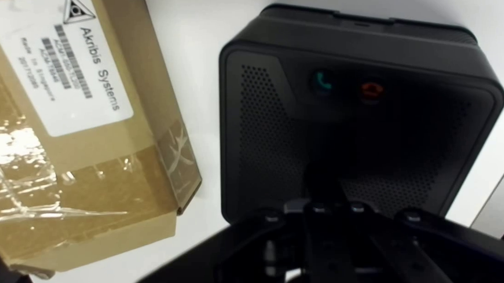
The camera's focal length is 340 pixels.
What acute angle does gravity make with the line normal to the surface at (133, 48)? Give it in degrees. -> 85
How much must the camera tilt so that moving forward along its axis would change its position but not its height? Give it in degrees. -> 53
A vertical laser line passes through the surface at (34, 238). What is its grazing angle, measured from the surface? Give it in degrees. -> 57
